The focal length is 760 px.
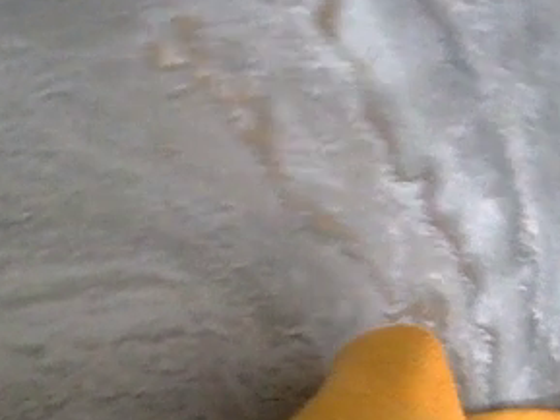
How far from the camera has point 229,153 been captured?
3.77 inches

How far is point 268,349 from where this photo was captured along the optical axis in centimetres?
10.3

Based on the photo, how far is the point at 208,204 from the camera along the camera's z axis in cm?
9.4

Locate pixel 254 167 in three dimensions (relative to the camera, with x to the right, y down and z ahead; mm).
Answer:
(-3, -5, 98)

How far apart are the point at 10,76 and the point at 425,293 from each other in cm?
7.3

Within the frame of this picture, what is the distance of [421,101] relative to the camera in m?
0.12

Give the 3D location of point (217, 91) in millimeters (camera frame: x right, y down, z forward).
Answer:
(-8, -14, 94)

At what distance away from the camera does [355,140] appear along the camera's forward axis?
0.11m

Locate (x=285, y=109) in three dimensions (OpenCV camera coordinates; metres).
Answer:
(0.001, -0.013, 0.101)

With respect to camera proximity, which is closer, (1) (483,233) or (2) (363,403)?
(2) (363,403)

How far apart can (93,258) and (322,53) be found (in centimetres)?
4.2

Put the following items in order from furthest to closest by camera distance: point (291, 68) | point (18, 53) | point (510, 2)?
point (510, 2) → point (291, 68) → point (18, 53)

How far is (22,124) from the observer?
7.9 centimetres

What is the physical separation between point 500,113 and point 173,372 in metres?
0.07

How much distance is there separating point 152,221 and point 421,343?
0.04m

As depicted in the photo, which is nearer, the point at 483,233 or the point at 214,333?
the point at 214,333

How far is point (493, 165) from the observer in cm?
13.1

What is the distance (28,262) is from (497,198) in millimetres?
82

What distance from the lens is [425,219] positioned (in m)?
0.12

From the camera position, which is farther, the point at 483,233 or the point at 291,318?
the point at 483,233

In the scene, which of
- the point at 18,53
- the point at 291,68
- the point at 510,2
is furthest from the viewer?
the point at 510,2

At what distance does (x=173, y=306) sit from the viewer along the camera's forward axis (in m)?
0.09
